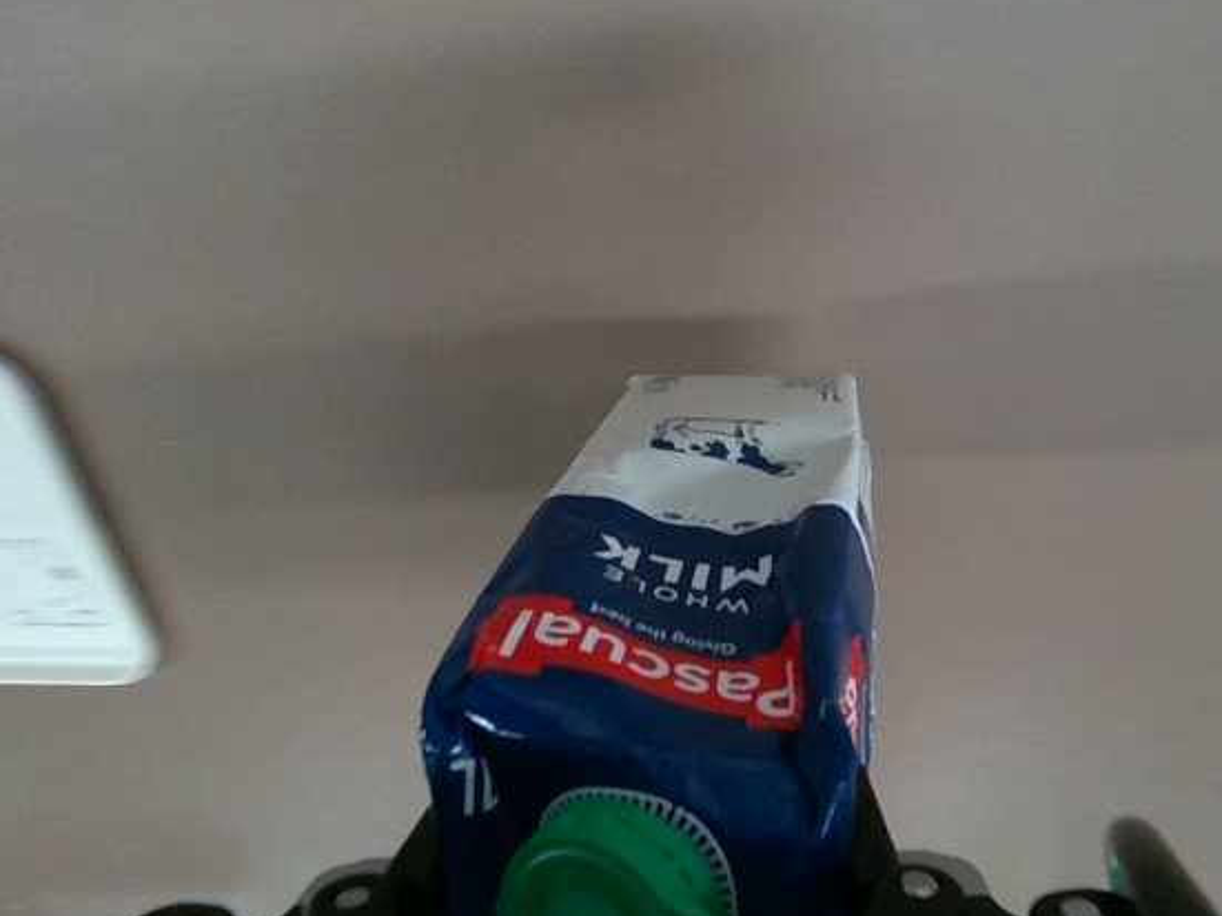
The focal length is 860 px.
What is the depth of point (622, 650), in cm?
12.4
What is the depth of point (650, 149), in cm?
34.2
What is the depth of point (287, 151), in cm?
35.5
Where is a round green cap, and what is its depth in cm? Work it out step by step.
Location: (617, 912)
Edge pixels: (497, 902), (728, 902)
Size in pixels = 728 - 497 = 231 px
Physical size ≈ 2.9 cm
Depth = focal length * physical size / size in pixels = 860 * 2.9 / 231 = 10.8 cm
